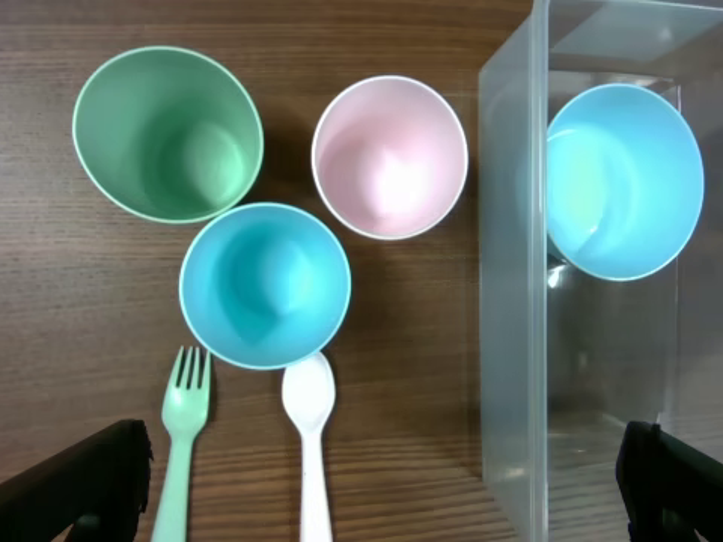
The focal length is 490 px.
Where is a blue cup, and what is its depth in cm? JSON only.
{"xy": [267, 277], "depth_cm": 30.0}
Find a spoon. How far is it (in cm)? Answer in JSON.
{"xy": [306, 381], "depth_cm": 30.7}
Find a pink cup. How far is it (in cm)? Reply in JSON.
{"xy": [390, 152], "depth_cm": 30.9}
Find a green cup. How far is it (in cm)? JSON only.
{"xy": [166, 130], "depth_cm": 27.5}
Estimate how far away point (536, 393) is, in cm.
24.3
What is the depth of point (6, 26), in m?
0.266
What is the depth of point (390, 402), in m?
0.326
